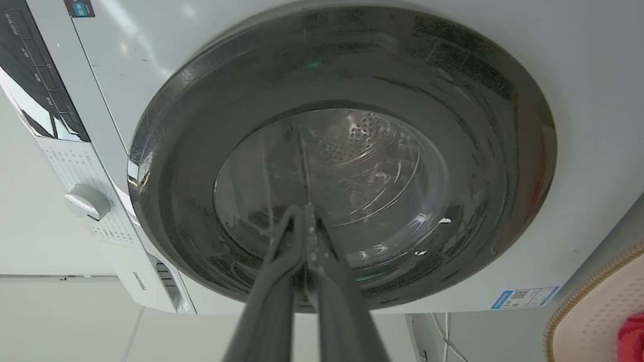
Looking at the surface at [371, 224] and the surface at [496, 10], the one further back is the surface at [371, 224].
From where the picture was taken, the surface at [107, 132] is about 35.7 cm away.
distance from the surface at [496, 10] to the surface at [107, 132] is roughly 43.3 cm
